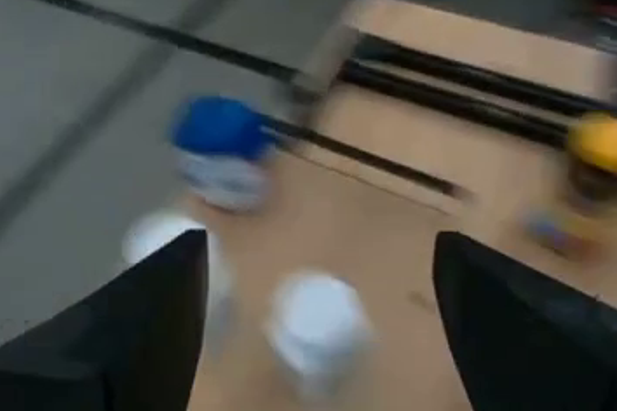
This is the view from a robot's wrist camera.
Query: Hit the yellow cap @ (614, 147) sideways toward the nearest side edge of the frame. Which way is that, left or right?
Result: Right
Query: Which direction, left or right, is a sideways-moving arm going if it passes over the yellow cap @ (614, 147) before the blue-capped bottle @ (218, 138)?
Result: Left
